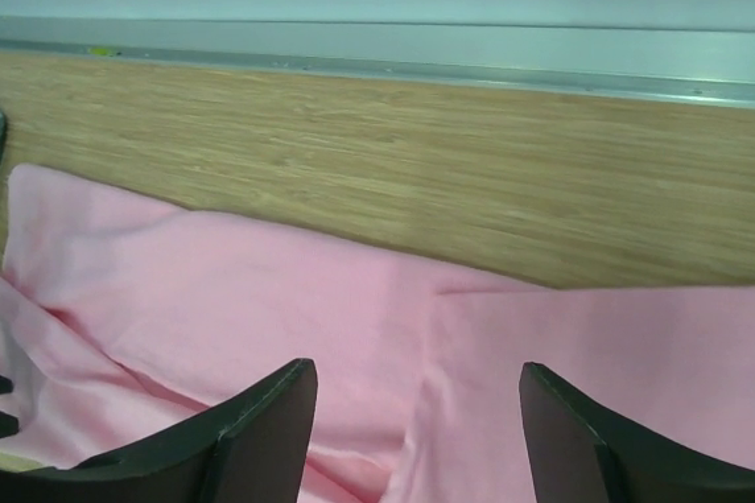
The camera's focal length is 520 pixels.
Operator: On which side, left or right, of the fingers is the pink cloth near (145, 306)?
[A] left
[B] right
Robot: A
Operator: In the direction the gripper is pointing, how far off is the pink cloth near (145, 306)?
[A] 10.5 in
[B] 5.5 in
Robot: B
